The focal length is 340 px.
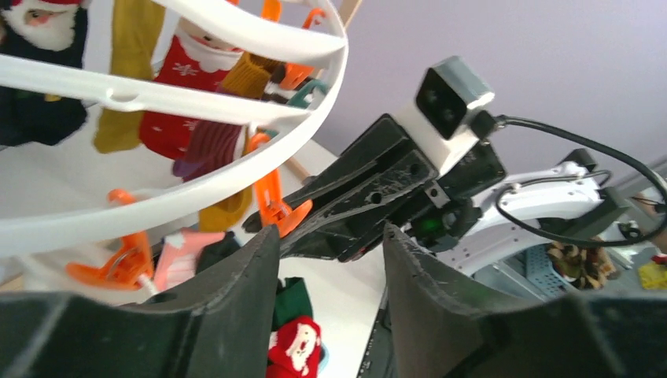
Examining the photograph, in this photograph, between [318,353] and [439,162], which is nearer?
[439,162]

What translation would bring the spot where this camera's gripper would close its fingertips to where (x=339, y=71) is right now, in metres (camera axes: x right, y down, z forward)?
(0.004, -0.089, 0.054)

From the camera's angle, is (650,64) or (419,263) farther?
(650,64)

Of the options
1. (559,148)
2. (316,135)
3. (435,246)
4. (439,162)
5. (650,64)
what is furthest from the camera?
(316,135)

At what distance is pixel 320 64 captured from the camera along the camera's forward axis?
0.23 meters

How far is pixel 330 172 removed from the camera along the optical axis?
0.764 feet

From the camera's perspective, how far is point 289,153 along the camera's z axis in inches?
6.57

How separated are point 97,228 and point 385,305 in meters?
0.66

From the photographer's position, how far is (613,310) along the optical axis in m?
0.03

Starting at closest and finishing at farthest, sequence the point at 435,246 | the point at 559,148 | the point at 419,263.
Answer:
the point at 419,263, the point at 435,246, the point at 559,148

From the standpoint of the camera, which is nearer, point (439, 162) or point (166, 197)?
point (166, 197)

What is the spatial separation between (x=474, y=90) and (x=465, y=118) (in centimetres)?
1.8

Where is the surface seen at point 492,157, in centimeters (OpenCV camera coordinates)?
(13.0, -2.7, 27.8)

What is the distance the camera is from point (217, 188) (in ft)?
0.47

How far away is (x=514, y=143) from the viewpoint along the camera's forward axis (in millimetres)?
769

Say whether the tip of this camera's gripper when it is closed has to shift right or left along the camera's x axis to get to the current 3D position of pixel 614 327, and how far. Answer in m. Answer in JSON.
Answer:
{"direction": "right", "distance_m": 0.028}

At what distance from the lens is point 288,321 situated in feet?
1.62

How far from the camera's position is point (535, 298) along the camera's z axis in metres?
0.94

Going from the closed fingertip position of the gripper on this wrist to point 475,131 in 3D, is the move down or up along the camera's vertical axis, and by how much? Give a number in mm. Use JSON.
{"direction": "up", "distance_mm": 56}

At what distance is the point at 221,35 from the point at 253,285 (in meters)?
0.17

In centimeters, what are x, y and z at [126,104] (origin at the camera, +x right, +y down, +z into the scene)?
(-9.5, -3.9, 15.3)

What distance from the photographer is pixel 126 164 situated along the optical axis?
2.059 feet

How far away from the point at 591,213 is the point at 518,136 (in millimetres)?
365

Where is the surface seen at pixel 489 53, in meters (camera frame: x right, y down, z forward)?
(0.308, -0.272, 0.670)

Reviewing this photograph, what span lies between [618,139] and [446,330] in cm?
84.8

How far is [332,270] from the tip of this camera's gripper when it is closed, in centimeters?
57.3
